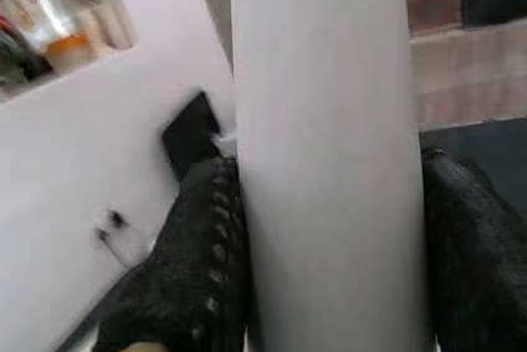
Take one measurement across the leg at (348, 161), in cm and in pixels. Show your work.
Physical size: about 2.9 cm
Edges: (239, 167), (419, 158)
Size in the image = sqrt((419 - 239)^2 + (167 - 158)^2) = 180 px
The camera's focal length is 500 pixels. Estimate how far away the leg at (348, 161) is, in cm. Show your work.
Depth = focal length * physical size / size in the image = 500 * 2.9 / 180 = 8.1 cm
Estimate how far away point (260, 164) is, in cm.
8.0
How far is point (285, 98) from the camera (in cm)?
7.7
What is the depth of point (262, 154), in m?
0.080
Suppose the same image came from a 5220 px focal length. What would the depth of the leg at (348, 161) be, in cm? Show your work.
Depth = focal length * physical size / size in the image = 5220 * 2.9 / 180 = 84.1 cm
